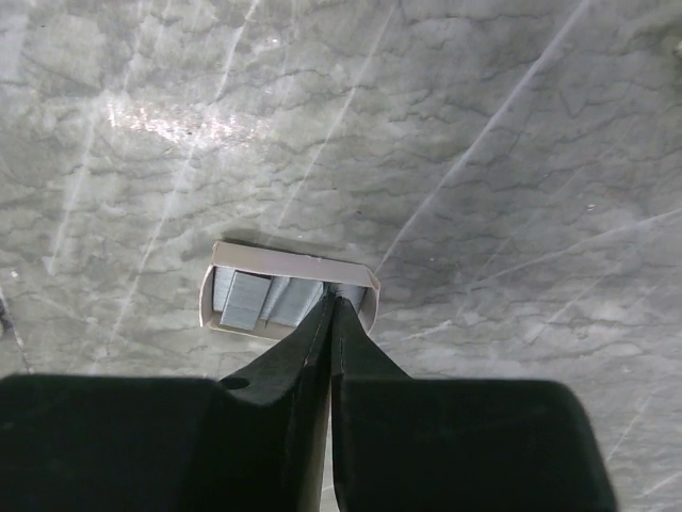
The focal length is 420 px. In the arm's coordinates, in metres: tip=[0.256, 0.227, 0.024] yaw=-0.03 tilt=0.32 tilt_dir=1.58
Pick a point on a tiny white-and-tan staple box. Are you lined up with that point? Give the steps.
Tiny white-and-tan staple box: pixel (254, 260)
Going straight down, the gripper lands at: (335, 285)
Error right in the image ≈ -0.027 m
Error up in the image ≈ 0.015 m
Image right, in the arm's axes = (cos(yaw), sin(yaw)) = (cos(-0.03), sin(-0.03)) = (1.000, -0.030)
Image up, in the arm's axes = (-sin(yaw), cos(yaw)) = (0.030, 1.000)
Move = error right × image right + error up × image up = -0.027 × (1.000, -0.030) + 0.015 × (0.030, 1.000) = (-0.027, 0.016) m
Goal = tip + move = (0.256, 0.227) + (-0.027, 0.016) = (0.229, 0.243) m
Length of the move = √((-0.027)² + 0.016²) = 0.031 m
Lined up (within 0.02 m)? 0.031 ≥ 0.02, so no
